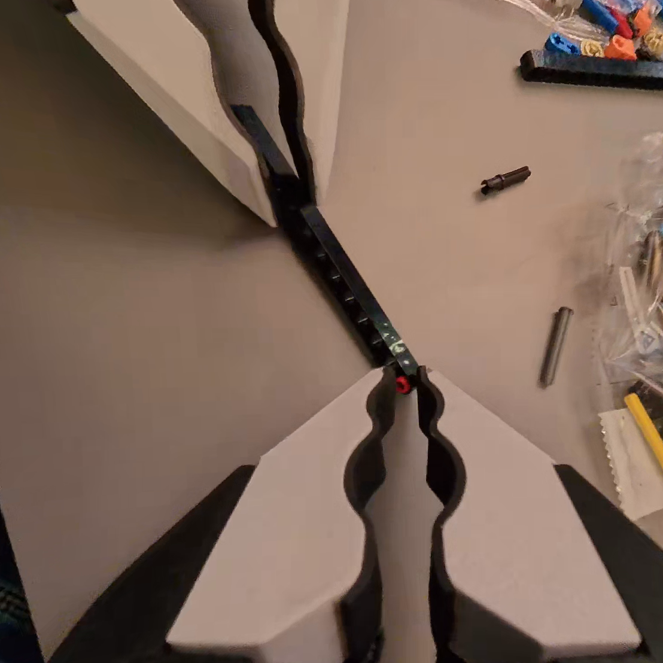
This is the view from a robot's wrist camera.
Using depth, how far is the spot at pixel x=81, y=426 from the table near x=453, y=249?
They're about 13 cm apart.
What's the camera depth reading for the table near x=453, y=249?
That's 18 cm.
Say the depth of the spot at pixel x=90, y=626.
6 cm.
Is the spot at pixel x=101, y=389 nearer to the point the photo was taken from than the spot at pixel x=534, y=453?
No
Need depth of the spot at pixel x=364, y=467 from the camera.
Approximately 10 cm.
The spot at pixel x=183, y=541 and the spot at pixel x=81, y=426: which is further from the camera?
That would be the spot at pixel x=81, y=426.
